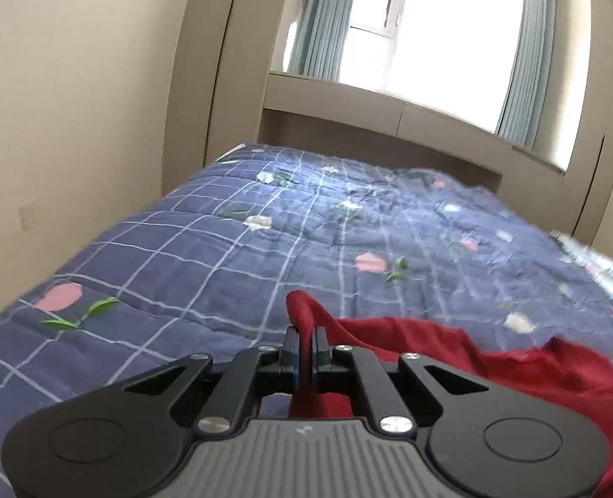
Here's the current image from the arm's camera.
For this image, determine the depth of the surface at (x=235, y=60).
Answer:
Close to 53.1 inches.
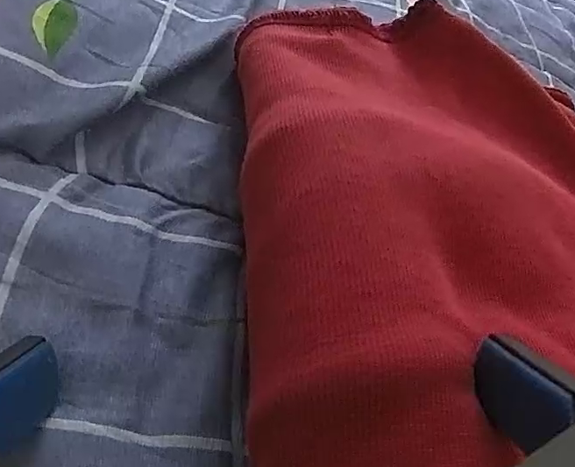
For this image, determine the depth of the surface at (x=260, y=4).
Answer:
Close to 12.3 inches.
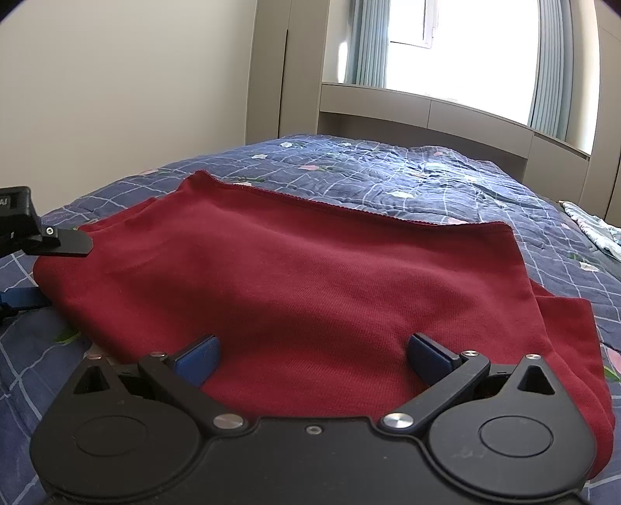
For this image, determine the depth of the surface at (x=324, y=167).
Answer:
Close to 24.8 inches.
